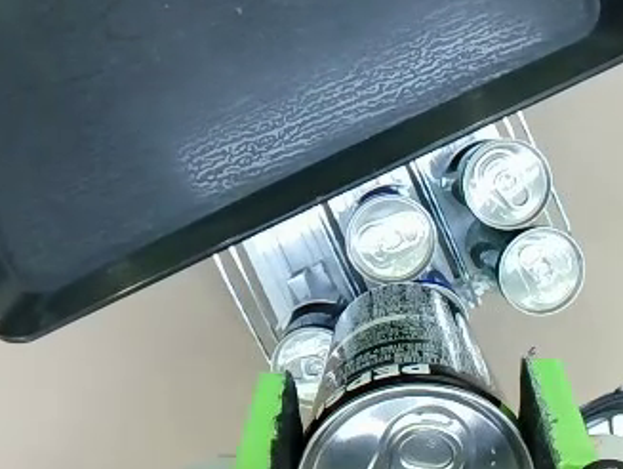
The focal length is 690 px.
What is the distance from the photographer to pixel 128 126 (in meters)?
0.348

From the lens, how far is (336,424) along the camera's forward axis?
127 millimetres

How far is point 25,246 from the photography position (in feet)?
1.188

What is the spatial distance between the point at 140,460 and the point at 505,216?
380 millimetres

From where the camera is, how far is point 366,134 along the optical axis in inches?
13.50

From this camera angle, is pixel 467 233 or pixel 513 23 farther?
pixel 467 233

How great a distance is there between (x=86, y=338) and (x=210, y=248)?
274 mm

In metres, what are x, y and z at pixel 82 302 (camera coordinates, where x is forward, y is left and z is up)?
(0.350, 0.120, -0.036)

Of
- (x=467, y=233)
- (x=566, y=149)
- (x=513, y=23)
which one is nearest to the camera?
(x=513, y=23)

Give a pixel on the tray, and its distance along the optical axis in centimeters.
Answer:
(223, 14), 33.7 centimeters

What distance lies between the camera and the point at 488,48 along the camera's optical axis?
1.090ft

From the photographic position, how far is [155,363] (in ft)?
1.817

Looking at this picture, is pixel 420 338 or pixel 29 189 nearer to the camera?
pixel 420 338

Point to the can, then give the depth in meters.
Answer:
(412,454), 0.125 meters

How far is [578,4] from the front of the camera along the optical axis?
0.326 metres

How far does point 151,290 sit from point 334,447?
1.444 ft

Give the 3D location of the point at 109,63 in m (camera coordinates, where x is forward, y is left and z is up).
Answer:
(0.344, 0.106, 0.088)

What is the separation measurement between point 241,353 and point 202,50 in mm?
280

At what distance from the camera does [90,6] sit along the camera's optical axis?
0.340 metres
